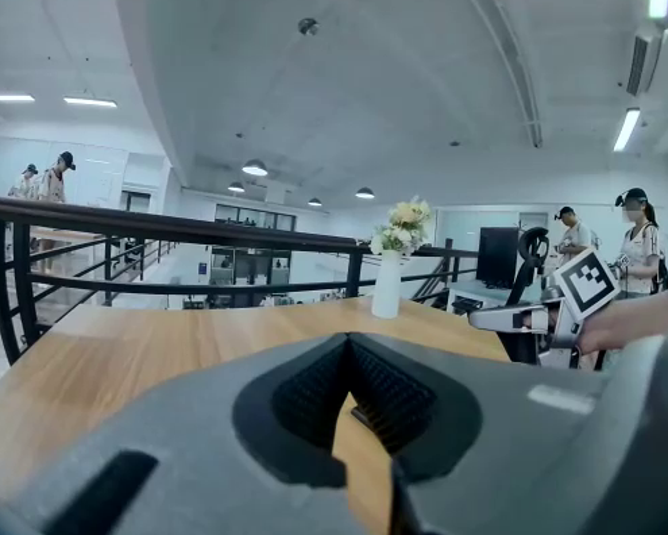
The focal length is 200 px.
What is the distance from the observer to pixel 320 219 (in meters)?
6.944

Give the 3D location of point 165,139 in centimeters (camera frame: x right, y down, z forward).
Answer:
(-254.1, -177.0, 215.8)

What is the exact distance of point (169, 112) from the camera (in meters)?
1.666

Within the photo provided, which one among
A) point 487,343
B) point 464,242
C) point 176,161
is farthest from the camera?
point 464,242

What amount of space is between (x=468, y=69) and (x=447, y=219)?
4425 millimetres

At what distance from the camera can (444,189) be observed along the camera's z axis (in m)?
4.529

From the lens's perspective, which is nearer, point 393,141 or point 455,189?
point 393,141

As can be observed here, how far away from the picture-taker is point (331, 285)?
100.8 centimetres

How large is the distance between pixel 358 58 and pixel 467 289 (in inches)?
123.15

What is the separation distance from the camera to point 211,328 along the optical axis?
47.4cm

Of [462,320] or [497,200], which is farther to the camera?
[497,200]

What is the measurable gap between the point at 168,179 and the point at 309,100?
11.345 feet

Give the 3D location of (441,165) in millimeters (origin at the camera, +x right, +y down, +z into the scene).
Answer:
(2718, -2500, 4295)

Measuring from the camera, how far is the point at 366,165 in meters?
5.246

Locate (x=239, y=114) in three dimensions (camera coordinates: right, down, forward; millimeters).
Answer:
(-1945, -2977, 3170)

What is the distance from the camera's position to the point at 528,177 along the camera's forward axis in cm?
315.3

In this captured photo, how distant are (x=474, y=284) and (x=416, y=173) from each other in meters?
4.352

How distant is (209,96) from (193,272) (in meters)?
5.028

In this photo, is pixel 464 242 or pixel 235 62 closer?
pixel 235 62

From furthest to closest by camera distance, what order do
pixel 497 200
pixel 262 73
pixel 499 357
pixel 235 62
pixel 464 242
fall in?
pixel 464 242 → pixel 497 200 → pixel 262 73 → pixel 235 62 → pixel 499 357

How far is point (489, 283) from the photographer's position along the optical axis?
1.447 m

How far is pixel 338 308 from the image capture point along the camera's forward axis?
0.756 m

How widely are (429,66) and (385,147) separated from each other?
2385mm
